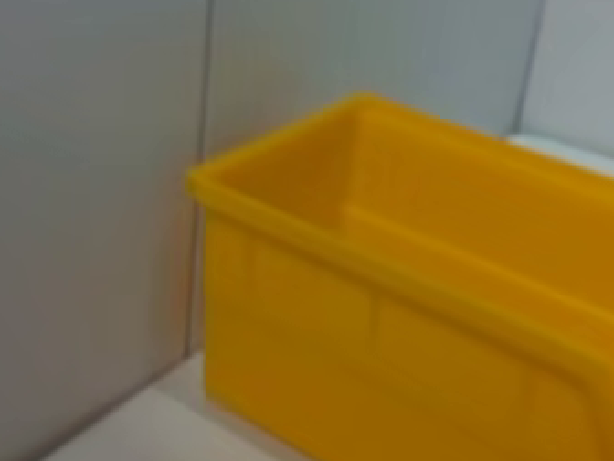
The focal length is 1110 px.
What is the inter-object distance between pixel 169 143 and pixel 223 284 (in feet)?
0.22

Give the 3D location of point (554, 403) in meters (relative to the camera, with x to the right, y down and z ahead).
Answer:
(0.085, 0.059, 0.406)

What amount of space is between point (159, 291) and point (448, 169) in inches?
5.90

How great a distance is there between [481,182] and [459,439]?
0.14m

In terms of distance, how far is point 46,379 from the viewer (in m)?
0.46

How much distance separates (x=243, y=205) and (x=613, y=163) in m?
0.45

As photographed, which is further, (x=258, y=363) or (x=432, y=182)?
(x=432, y=182)

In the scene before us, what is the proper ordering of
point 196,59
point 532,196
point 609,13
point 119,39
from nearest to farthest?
point 119,39, point 196,59, point 532,196, point 609,13

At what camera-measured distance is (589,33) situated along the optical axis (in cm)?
80.4

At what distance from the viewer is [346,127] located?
552 millimetres

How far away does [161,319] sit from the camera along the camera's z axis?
1.717ft

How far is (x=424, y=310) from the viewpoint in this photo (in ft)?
1.39

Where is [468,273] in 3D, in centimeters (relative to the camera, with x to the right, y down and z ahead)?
(7.7, 2.0, 55.0)

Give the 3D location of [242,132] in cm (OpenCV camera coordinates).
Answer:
(-3.0, -4.6, 52.4)

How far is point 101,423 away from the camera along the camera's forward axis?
1.656 feet

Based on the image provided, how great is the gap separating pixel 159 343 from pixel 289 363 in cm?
7.9

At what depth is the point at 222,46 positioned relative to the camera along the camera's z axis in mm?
487

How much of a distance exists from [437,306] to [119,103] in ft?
0.48

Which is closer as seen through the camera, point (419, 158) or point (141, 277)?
point (141, 277)

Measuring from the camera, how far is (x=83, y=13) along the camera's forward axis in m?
0.40

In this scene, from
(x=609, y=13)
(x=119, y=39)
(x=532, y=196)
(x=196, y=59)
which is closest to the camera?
(x=119, y=39)

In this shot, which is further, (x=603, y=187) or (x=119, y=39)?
(x=603, y=187)

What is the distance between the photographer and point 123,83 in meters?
0.44
